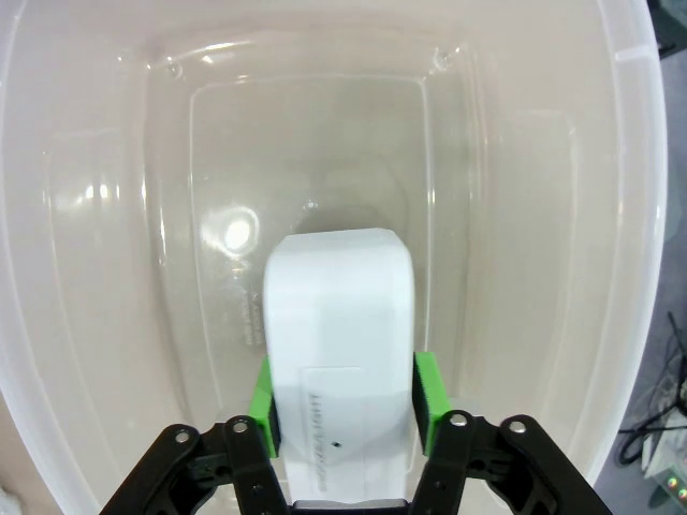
Roughly how far is the point at 220,97 from the point at 441,133 in the actual scene (mm)? Number only. 108
is the point at 264,351 more distant from the lens than the clock seen at 338,343 yes
Tell me: the point at 441,133 or the point at 616,49, which is nearer the camera? point at 616,49
Seen from the camera, which is farther off, the point at 45,459 or the point at 550,490? point at 45,459
